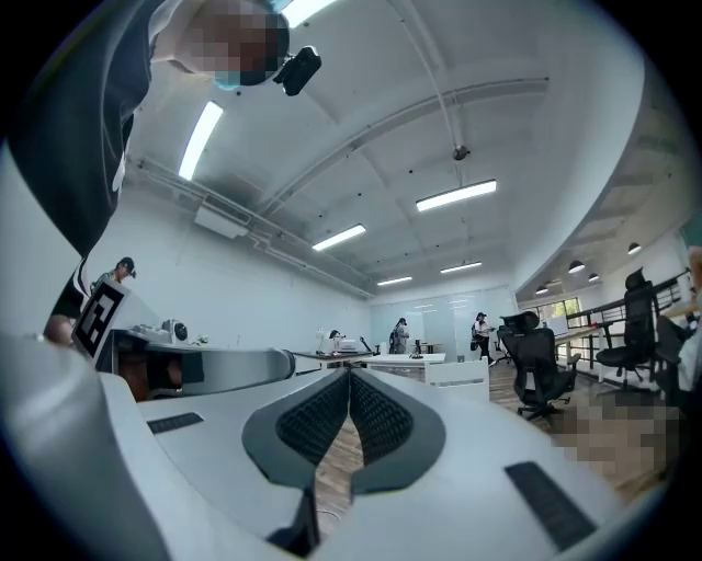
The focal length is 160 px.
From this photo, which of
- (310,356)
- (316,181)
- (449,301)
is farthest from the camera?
(449,301)

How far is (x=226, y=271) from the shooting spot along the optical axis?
116.32 inches

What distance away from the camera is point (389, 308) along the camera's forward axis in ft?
20.503

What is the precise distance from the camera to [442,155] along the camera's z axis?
207.7 centimetres

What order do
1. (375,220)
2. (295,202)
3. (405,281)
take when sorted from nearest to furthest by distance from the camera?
(295,202) → (375,220) → (405,281)

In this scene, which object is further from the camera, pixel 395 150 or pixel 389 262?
pixel 389 262

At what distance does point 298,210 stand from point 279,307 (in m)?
2.297

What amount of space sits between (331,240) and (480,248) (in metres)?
4.874

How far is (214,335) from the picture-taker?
254.0cm

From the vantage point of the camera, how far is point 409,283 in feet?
20.077

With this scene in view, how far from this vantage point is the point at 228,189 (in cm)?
239.1

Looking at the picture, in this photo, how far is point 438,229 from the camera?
403.3 centimetres

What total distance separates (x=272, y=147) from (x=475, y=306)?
21.676 feet

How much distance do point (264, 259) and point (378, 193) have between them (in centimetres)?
298.0

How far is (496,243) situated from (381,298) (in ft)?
15.009

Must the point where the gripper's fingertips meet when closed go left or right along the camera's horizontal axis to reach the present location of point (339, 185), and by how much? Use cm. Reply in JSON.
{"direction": "left", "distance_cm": 21.6}

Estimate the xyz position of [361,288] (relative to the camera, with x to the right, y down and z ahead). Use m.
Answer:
(0.374, 0.193, 6.225)

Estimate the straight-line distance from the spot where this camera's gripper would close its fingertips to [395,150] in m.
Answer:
3.005

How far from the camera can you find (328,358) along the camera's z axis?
2018mm

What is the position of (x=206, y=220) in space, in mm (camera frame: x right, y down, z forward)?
(-2571, -1121, 2279)

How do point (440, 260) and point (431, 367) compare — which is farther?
point (440, 260)

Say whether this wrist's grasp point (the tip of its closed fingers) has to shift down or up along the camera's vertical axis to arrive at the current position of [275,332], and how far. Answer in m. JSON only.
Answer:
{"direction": "down", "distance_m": 1.097}

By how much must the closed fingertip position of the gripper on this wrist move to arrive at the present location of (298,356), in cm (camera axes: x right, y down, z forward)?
(-76.2, 101.6, 213.9)

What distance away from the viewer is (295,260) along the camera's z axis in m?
3.736

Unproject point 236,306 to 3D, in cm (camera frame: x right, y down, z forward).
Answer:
(-238.2, 46.8, 300.9)

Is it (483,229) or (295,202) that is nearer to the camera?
(295,202)

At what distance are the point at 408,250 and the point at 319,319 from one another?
11.500 ft
